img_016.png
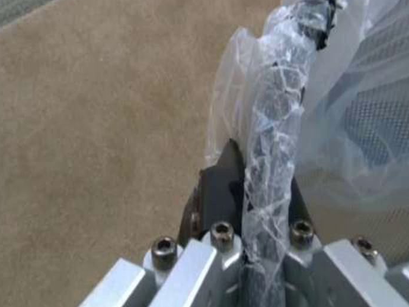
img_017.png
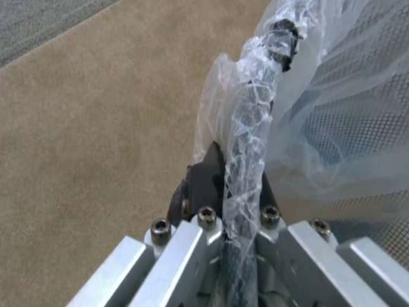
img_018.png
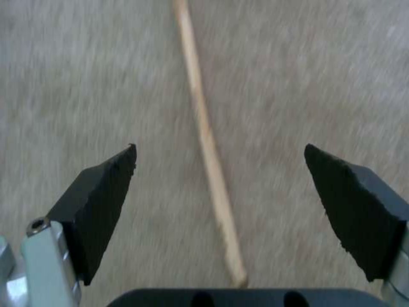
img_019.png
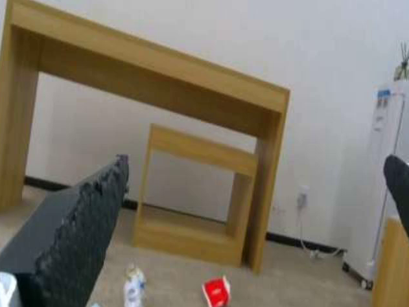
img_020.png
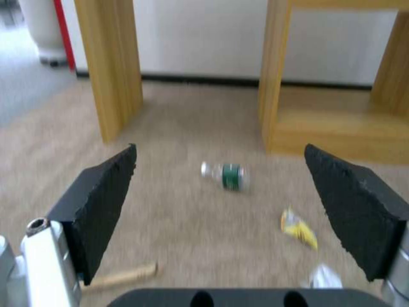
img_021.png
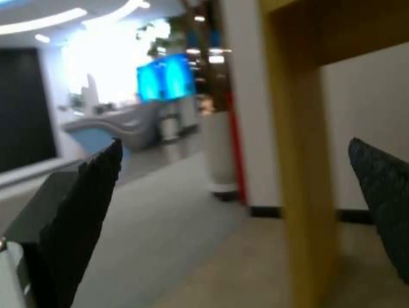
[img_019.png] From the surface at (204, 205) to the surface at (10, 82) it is 48 in.
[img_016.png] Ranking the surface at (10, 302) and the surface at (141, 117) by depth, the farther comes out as the surface at (141, 117).
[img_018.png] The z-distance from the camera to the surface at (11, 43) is 9 in.
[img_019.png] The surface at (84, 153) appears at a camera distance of 82 in.
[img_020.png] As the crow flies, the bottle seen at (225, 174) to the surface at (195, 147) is 9 in.
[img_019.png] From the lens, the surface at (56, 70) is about 69 in away.
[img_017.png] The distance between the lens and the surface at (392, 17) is 6 in.
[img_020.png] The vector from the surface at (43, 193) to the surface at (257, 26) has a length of 46 in.
